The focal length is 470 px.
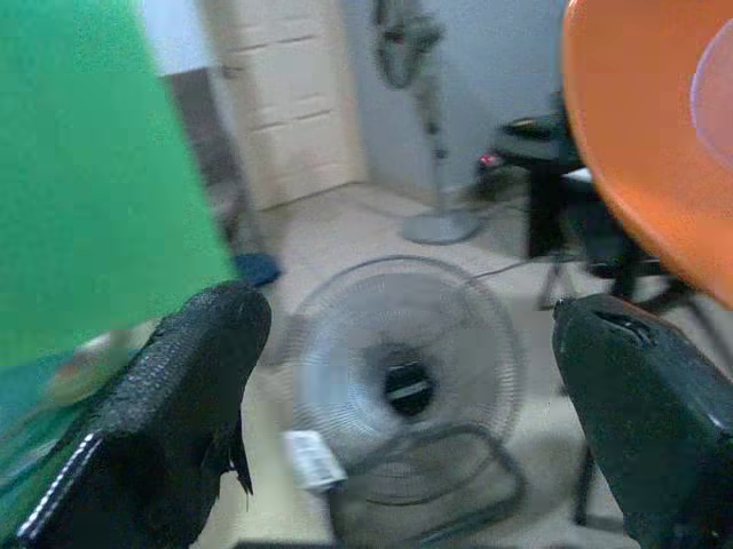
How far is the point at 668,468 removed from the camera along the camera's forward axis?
2.60 inches

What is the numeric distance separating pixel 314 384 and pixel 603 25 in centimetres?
67.5

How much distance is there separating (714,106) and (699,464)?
20.0 cm

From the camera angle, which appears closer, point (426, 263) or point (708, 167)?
point (708, 167)

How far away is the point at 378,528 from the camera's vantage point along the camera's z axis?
871mm

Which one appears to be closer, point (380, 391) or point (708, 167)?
point (708, 167)

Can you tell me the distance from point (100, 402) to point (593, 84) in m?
0.20

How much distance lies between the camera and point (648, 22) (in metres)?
0.20

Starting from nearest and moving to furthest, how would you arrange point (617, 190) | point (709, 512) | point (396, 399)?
point (709, 512) < point (617, 190) < point (396, 399)

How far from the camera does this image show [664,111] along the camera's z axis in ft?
0.66

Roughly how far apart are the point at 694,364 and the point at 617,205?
124 mm

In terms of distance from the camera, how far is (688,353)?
0.231ft

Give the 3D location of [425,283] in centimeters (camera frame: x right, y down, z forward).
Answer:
(9.1, 1.5, 77.4)

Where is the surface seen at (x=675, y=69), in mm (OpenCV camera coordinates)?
(132, -89, 202)

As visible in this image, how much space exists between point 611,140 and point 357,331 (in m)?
0.62

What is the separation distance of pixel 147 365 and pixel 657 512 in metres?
0.08

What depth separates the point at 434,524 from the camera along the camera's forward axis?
0.86 meters

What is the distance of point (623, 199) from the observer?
179mm

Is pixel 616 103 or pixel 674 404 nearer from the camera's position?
pixel 674 404

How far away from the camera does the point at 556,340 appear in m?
0.10

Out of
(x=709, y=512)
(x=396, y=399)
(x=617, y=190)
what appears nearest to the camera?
(x=709, y=512)

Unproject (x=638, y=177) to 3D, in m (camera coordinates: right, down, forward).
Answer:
(0.108, -0.039, 0.188)

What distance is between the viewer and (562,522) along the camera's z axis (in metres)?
0.82
